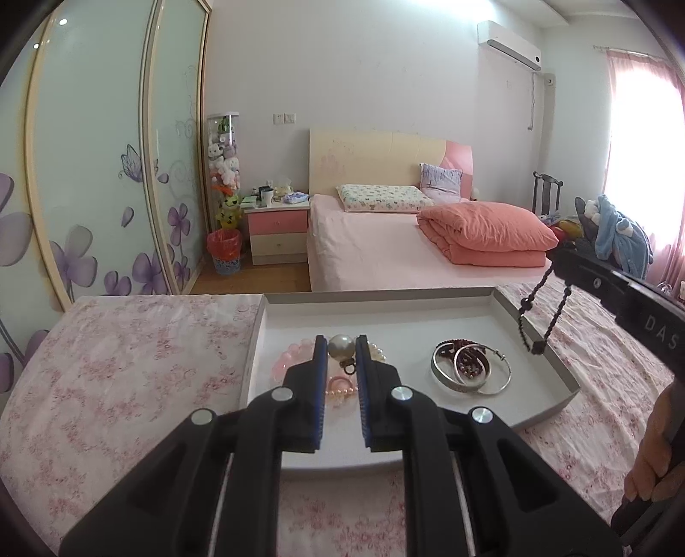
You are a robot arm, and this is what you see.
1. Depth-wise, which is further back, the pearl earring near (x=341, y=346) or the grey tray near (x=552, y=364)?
the grey tray
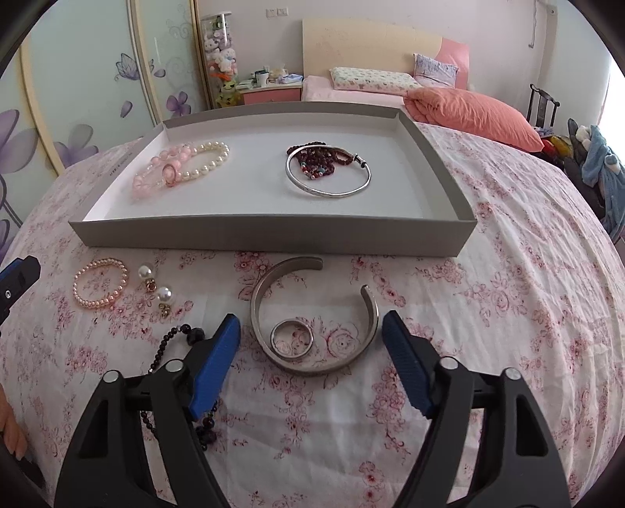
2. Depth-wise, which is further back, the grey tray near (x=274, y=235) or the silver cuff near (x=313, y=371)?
the grey tray
